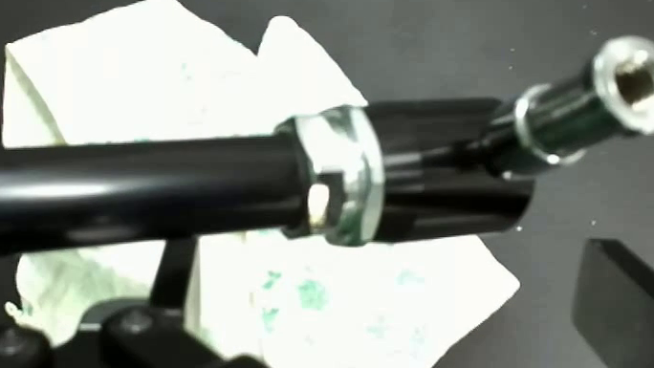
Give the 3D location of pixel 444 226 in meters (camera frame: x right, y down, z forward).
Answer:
(0.024, 0.009, 0.147)

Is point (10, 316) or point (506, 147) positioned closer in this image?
point (506, 147)

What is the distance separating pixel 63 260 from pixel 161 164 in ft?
0.553

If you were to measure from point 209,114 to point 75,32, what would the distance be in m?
0.067

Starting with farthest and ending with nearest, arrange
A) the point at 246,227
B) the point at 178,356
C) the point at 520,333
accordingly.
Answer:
the point at 520,333 > the point at 246,227 > the point at 178,356

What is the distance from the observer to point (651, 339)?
5.42 inches

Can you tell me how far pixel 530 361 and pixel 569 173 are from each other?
0.080m

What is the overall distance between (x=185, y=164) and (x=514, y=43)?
0.219m

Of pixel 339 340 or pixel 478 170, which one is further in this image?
pixel 339 340

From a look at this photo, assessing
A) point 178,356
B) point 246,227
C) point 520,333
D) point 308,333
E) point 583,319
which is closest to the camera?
point 178,356

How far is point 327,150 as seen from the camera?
13.4 cm

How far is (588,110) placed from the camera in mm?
114

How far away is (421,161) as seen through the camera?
0.457 feet

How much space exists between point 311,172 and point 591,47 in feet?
0.723

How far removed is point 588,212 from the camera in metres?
0.304

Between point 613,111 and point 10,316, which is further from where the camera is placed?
point 10,316

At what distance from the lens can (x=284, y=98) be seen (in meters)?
0.288

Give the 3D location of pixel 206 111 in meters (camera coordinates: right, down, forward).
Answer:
(-0.049, -0.030, 0.282)

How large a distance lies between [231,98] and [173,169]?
16.2cm

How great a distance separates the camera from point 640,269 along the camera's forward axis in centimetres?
14.7

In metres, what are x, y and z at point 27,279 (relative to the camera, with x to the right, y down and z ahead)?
(-0.121, 0.039, 0.272)

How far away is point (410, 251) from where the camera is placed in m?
0.272

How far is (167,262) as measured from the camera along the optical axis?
5.40 inches
